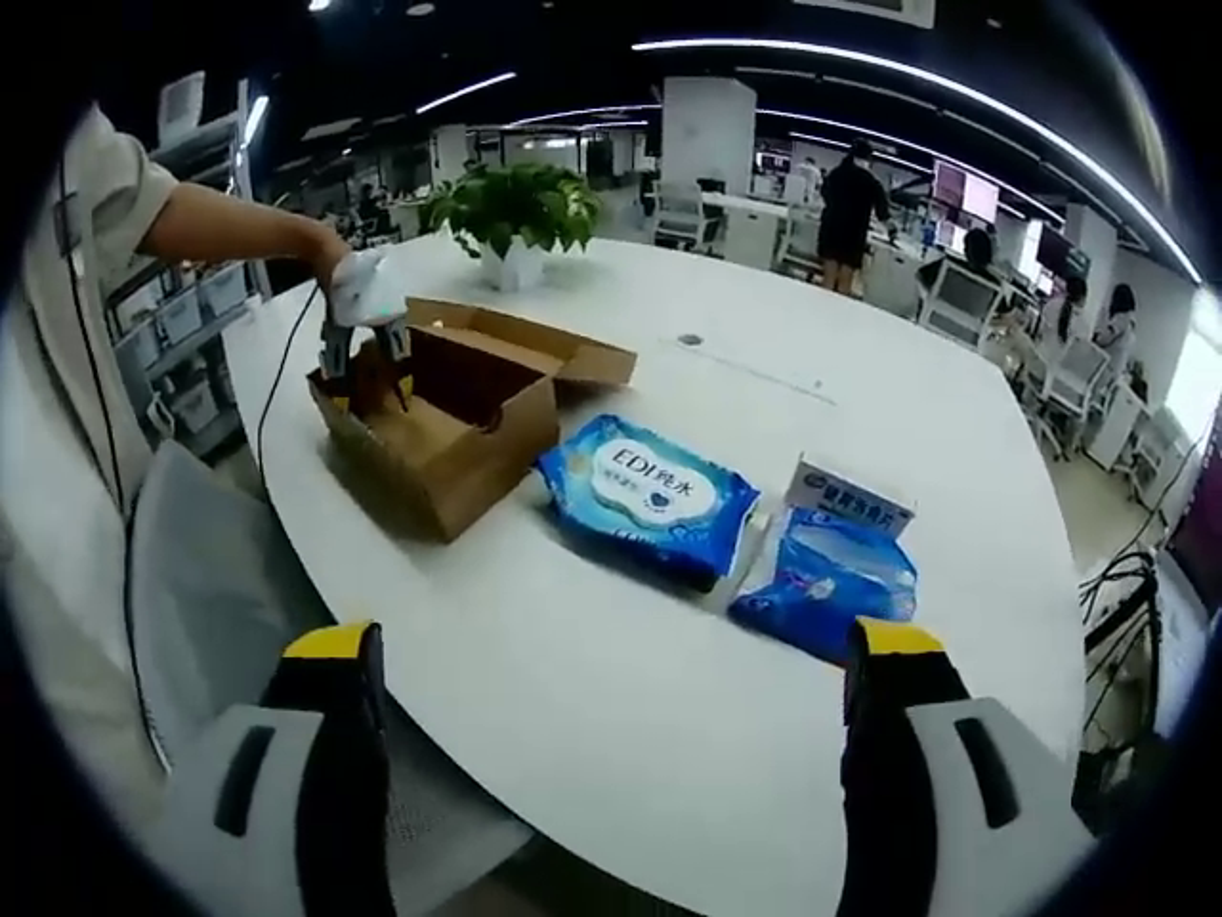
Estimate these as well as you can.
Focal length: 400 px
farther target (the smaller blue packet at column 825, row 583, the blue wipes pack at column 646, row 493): The blue wipes pack
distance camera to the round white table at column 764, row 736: 0.202 metres
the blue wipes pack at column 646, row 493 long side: 0.173 metres
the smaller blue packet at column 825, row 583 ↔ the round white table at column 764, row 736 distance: 0.113 metres
